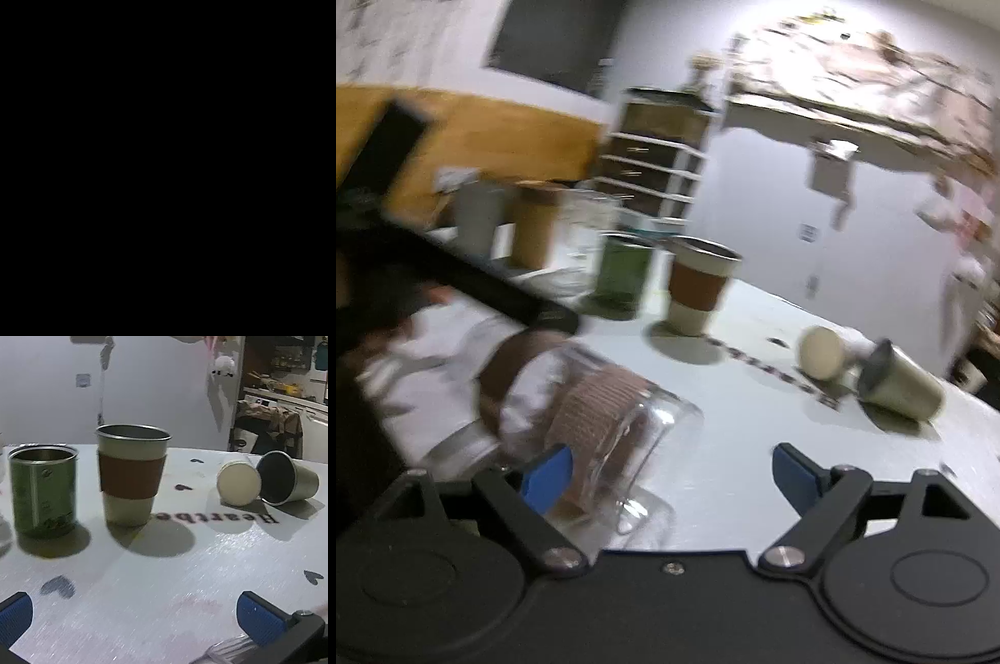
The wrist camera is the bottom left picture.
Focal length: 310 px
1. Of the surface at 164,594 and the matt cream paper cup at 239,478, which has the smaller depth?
The surface at 164,594 sits closer.
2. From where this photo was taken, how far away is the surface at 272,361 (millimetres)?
I'd say 3367 mm.
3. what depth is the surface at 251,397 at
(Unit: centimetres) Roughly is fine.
About 315 cm from the camera.
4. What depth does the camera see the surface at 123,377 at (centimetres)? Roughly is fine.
Maybe 119 cm.
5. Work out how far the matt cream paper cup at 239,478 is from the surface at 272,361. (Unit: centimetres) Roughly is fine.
Just about 360 cm.
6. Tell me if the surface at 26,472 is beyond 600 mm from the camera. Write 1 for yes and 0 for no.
0
